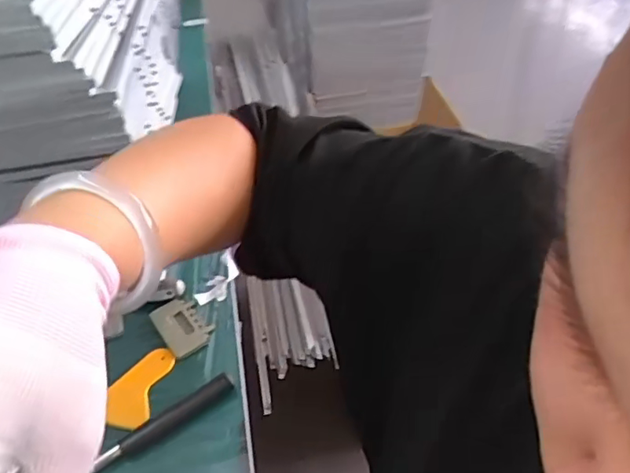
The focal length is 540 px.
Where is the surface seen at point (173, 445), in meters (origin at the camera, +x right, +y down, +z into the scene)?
(-0.148, 0.219, 0.572)

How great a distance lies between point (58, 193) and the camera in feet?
0.866

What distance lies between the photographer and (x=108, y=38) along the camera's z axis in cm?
59.1

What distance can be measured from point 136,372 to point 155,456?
0.371ft

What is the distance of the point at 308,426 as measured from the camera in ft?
2.777

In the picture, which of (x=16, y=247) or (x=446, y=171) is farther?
(x=446, y=171)

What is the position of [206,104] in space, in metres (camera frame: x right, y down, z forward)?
(-0.297, -0.361, 1.484)

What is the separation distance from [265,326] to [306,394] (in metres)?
0.126

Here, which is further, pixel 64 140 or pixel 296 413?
pixel 296 413

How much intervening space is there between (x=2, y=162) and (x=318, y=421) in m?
0.569

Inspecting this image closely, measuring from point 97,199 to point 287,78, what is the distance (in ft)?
4.427

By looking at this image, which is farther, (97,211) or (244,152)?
(244,152)

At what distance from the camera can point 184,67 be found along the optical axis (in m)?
1.373

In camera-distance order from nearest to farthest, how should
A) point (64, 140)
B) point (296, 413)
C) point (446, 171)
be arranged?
point (446, 171)
point (64, 140)
point (296, 413)

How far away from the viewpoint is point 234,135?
0.360m

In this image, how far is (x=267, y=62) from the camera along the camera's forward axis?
1425mm

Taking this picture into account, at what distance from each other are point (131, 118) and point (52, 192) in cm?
44.2

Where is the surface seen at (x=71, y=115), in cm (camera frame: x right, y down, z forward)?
(-23.3, -11.6, 52.1)

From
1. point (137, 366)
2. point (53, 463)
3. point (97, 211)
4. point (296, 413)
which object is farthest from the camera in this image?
point (296, 413)

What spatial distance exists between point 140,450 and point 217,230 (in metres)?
0.331

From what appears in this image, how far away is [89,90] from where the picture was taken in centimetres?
50.1

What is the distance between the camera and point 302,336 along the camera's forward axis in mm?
826

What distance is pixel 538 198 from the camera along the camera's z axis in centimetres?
26.4
